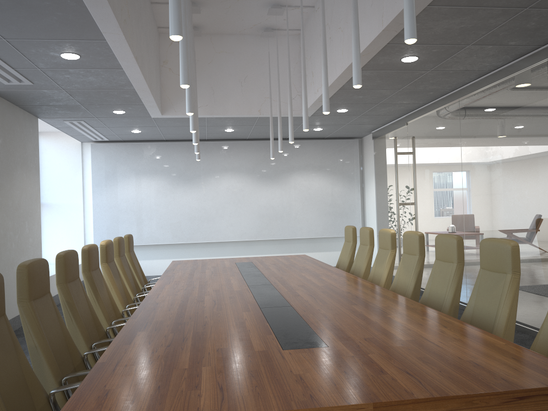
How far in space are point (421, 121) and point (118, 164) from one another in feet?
23.0

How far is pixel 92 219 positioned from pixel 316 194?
5536mm

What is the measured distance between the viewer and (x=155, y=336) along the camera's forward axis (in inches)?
122

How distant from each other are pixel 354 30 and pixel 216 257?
8.94 meters

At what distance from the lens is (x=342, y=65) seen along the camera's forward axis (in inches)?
251

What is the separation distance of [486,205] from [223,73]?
16.7ft

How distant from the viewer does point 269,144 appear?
12050 millimetres

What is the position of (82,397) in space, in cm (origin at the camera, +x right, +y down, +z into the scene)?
(-84, 84, 211)

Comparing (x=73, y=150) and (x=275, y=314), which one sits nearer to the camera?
(x=275, y=314)

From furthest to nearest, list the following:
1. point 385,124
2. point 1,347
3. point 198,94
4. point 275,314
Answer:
point 385,124 → point 198,94 → point 275,314 → point 1,347

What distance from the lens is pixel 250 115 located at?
908 cm

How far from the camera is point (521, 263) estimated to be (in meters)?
6.25

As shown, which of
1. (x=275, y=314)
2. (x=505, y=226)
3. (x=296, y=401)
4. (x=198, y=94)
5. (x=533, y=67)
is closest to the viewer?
(x=296, y=401)

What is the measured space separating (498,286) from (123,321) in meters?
3.70

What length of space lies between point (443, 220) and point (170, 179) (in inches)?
255

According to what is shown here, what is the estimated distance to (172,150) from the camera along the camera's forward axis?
11.7 meters

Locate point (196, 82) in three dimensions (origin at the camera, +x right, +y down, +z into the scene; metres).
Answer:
(-1.42, -2.27, 8.86)

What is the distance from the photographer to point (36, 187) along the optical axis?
8.47 metres

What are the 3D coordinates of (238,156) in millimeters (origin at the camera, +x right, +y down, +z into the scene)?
(-876, -1212, 11938)

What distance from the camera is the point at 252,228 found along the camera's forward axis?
12.0 m

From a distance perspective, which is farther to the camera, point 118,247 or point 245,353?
point 118,247

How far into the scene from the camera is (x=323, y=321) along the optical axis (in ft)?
11.1

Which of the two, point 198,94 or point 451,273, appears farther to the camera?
point 198,94
